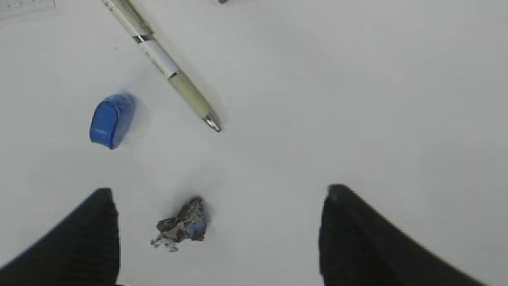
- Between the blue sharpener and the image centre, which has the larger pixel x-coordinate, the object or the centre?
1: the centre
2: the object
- 1
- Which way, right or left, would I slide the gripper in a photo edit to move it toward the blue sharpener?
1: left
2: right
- 1
